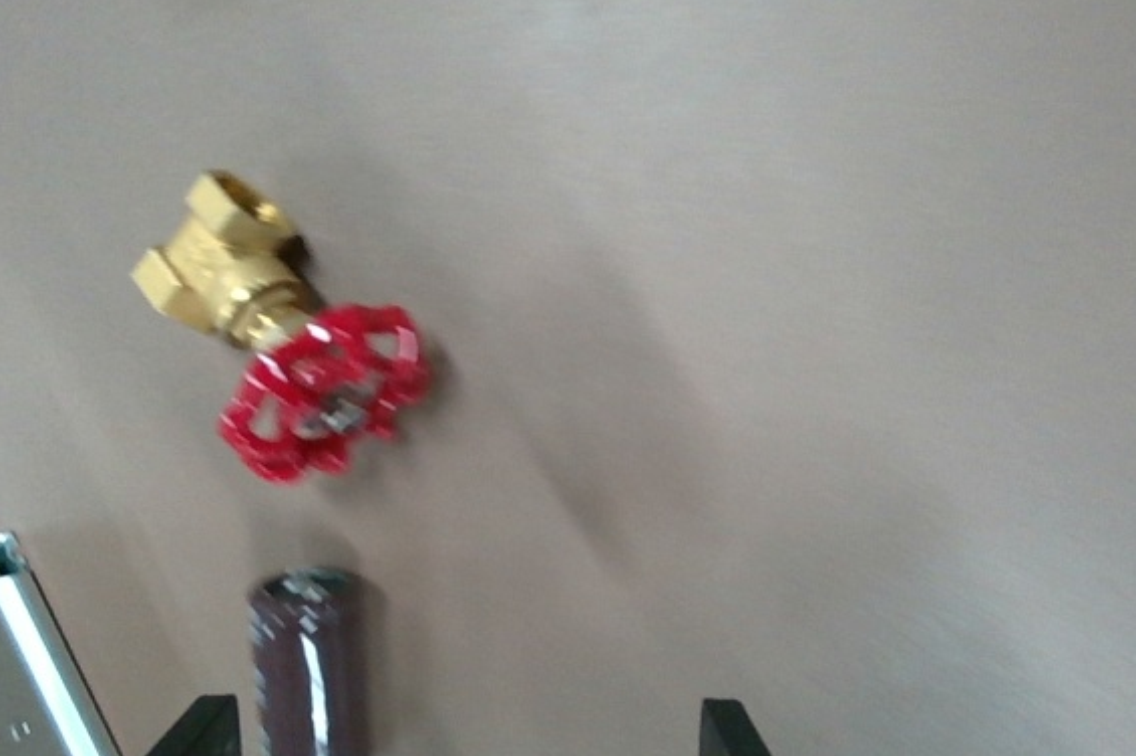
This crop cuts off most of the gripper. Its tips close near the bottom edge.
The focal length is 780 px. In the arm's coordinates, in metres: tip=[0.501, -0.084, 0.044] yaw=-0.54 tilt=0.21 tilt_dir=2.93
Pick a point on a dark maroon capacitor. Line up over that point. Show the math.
Dark maroon capacitor: pixel (314, 698)
Spot straight below the gripper: (517, 646)
Gap right in the image ~ -0.050 m
Gap up in the image ~ -0.009 m
Image right, in the arm's axes = (cos(yaw), sin(yaw)) = (cos(-0.54), sin(-0.54)) = (0.858, -0.514)
Image up, in the arm's axes = (-sin(yaw), cos(yaw)) = (0.514, 0.858)
Move = gap right * image right + gap up * image up = -0.050 * (0.858, -0.514) + (-0.009) * (0.514, 0.858) = (-0.048, 0.018) m
Goal = tip + move = (0.501, -0.084) + (-0.048, 0.018) = (0.453, -0.066) m
Length of the move = sqrt((-0.048)**2 + 0.018**2) = 0.051 m
Lined up already (within 0.02 m)? 0.051 >= 0.02, so no
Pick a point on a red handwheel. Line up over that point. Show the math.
Red handwheel: pixel (302, 368)
Spot straight below the gripper: (517, 646)
Gap right in the image ~ -0.034 m
Gap up in the image ~ 0.079 m
Image right, in the arm's axes = (cos(yaw), sin(yaw)) = (cos(-0.54), sin(-0.54)) = (0.858, -0.514)
Image up, in the arm's axes = (-sin(yaw), cos(yaw)) = (0.514, 0.858)
Move = gap right * image right + gap up * image up = -0.034 * (0.858, -0.514) + 0.079 * (0.514, 0.858) = (0.011, 0.085) m
Goal = tip + move = (0.501, -0.084) + (0.011, 0.085) = (0.512, 0.001) m
Length of the move = sqrt(0.011**2 + 0.085**2) = 0.086 m
Lined up already (within 0.02 m)? 0.086 >= 0.02, so no
